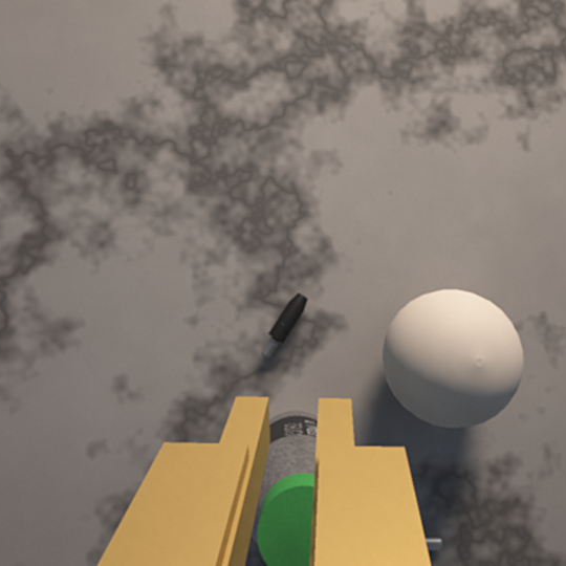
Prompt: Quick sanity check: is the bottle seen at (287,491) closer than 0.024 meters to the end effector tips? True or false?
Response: false

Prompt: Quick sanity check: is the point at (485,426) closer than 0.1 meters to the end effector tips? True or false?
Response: false

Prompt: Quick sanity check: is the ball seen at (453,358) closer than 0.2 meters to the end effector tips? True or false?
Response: true

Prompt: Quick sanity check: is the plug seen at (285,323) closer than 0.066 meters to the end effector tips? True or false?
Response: false

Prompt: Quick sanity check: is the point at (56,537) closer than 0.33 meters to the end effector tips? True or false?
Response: true

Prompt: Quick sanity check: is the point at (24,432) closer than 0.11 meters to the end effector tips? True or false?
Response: false

